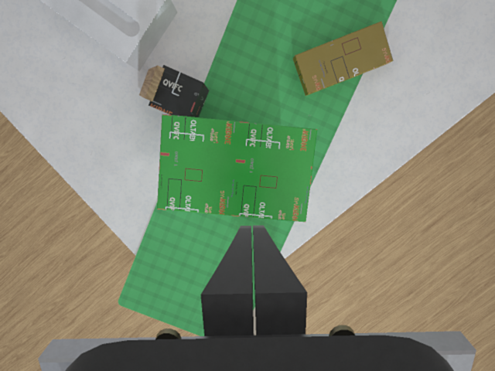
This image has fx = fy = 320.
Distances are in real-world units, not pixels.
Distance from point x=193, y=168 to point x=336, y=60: 30.2cm
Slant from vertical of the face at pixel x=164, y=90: 90°
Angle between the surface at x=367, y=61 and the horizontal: 0°
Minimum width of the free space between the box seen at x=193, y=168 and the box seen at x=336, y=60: 6.5cm
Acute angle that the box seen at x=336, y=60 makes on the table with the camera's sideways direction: 21°
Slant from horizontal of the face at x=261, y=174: 0°
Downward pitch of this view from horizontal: 81°
